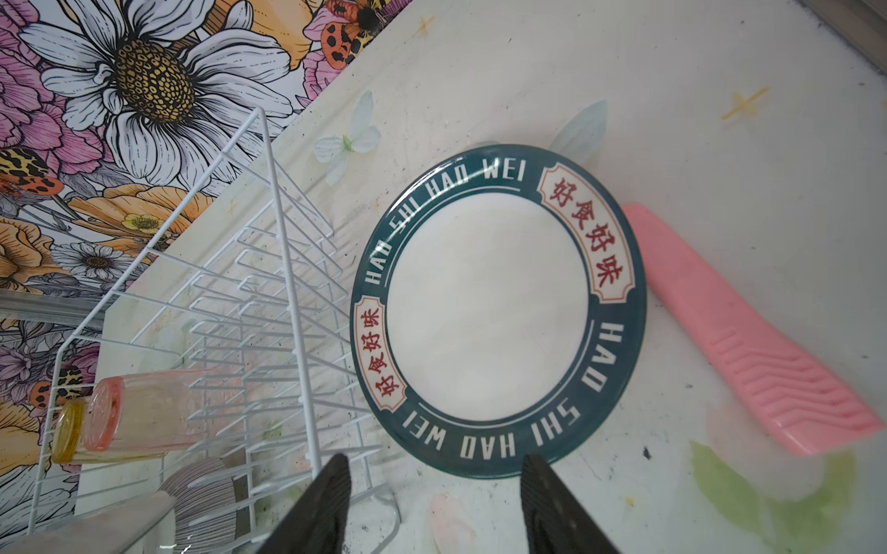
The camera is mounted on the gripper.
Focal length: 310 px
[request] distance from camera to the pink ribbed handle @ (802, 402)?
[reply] 13.8 centimetres
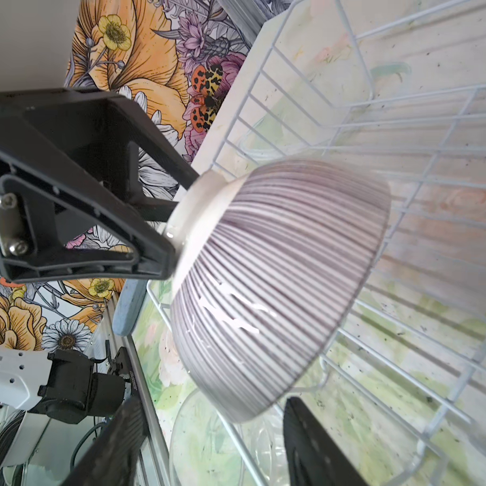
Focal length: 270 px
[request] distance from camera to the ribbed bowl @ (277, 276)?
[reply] 7.4 centimetres
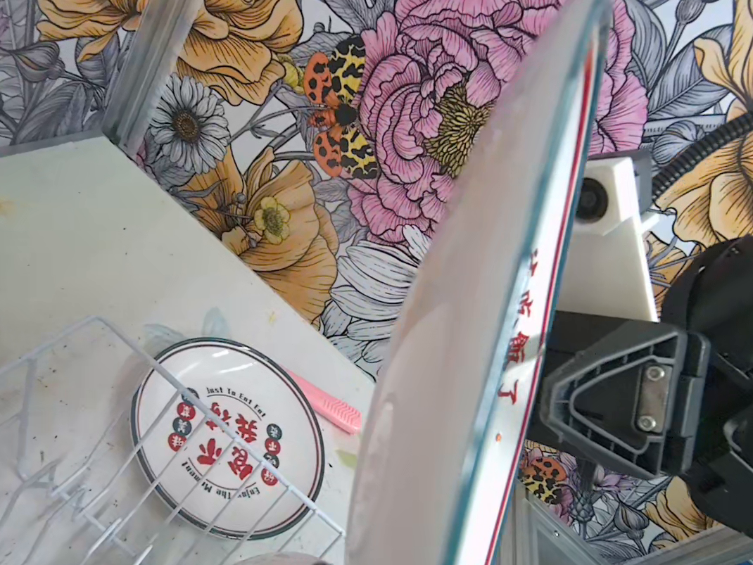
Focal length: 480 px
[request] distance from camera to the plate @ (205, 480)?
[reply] 41.8 centimetres
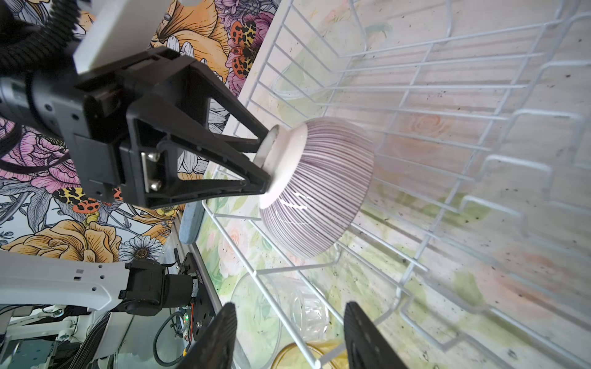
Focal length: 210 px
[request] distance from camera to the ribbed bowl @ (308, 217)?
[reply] 12.8 centimetres
